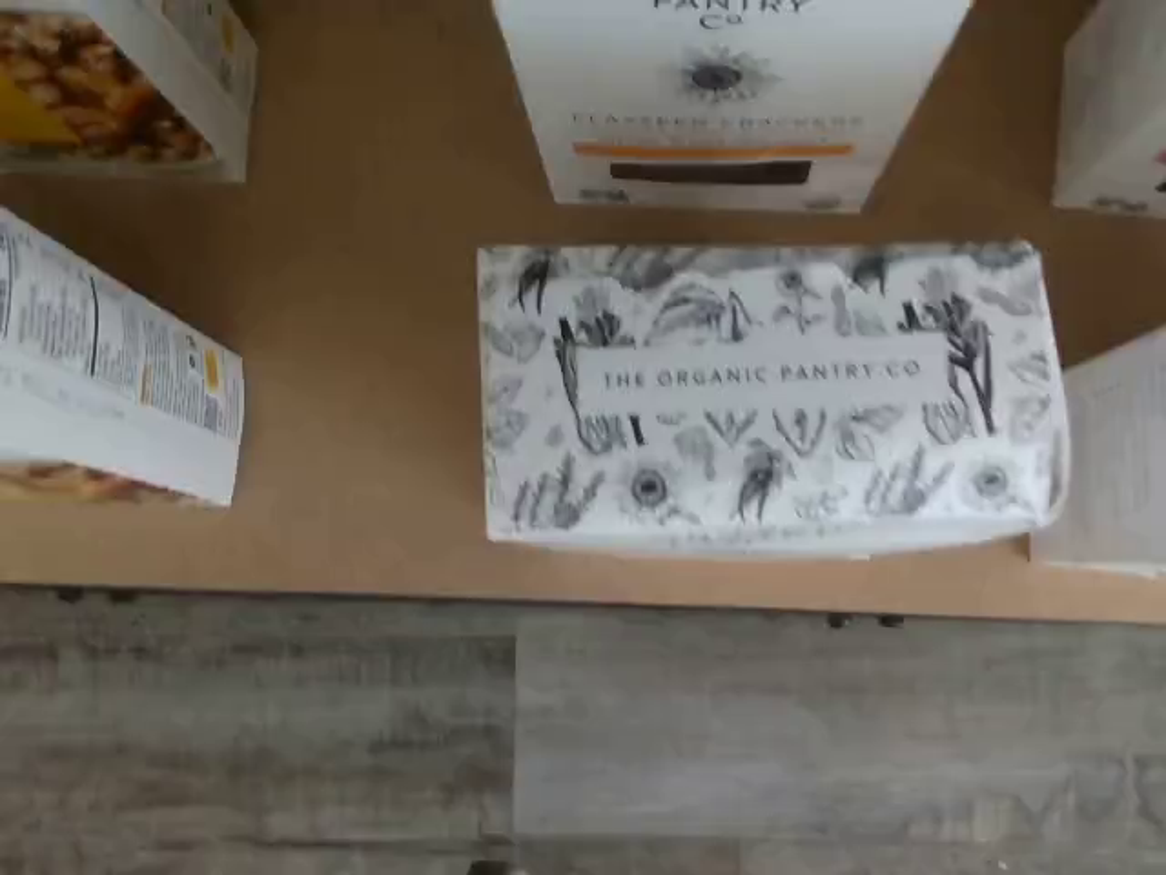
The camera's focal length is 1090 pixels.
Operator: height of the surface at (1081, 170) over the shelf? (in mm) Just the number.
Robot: 32
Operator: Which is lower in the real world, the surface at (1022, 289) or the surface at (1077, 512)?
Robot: surface at (1077, 512)
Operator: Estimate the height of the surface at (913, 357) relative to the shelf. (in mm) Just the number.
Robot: 191
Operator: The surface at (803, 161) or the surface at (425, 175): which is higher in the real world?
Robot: surface at (803, 161)
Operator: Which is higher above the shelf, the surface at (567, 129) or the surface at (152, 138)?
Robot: surface at (567, 129)
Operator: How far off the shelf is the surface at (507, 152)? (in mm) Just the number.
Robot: 0
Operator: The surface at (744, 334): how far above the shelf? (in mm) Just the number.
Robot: 189
